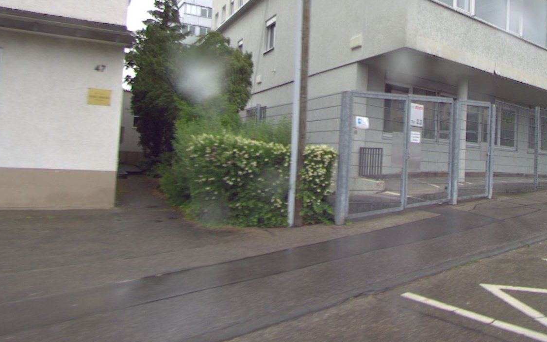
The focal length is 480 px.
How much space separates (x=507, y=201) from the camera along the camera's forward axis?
32.8ft

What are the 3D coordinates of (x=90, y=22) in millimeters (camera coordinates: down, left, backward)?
(-2775, 3500, -9462)

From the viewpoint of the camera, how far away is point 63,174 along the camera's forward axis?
9499 millimetres

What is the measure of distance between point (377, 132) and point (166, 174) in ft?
19.8

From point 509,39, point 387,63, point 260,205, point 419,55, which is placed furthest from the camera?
point 509,39

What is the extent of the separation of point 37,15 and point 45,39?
17.1 inches

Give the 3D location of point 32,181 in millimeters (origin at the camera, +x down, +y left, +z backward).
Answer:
(153, 4361, -9314)

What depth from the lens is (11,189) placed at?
9.22 metres

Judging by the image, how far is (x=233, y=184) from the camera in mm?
7916

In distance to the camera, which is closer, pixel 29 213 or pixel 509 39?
pixel 29 213

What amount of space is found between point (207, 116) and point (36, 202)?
11.9 ft

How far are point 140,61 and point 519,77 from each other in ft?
35.2

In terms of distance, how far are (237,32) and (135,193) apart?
14.1 meters

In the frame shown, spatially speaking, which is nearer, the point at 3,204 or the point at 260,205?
the point at 260,205

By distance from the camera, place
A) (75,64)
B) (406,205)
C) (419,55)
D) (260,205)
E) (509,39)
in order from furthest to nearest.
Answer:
(509,39) → (419,55) → (75,64) → (406,205) → (260,205)

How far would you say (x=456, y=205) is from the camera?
9431mm

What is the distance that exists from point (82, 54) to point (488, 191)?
8852 mm

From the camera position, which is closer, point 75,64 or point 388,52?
point 75,64

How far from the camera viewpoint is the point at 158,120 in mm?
18187

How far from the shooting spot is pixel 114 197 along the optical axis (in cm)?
1103

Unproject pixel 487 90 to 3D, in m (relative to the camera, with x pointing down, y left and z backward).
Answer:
(-2.68, -7.44, -15.97)

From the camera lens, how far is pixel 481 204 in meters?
9.54

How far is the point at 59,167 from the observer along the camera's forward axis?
9491 mm
